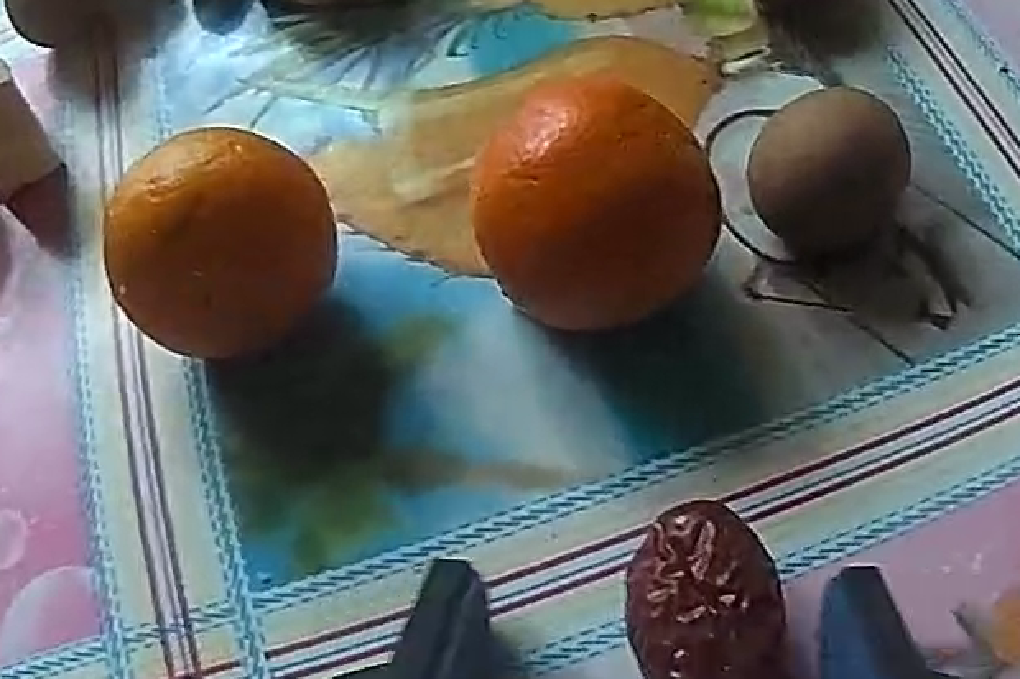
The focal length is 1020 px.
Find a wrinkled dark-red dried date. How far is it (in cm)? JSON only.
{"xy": [706, 643], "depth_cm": 11.5}
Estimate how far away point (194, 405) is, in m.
0.142
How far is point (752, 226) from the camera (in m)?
0.161
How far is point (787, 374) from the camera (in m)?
0.148
